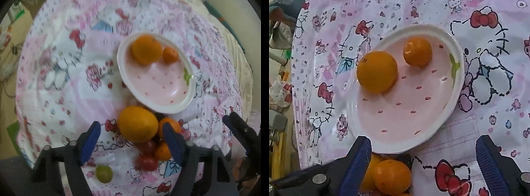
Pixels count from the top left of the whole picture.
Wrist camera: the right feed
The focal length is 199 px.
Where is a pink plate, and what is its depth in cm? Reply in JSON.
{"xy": [409, 122], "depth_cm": 26.4}
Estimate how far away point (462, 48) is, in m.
0.26
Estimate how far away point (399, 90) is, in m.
0.30
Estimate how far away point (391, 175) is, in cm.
19.9
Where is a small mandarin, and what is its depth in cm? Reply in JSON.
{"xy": [417, 51], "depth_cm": 27.1}
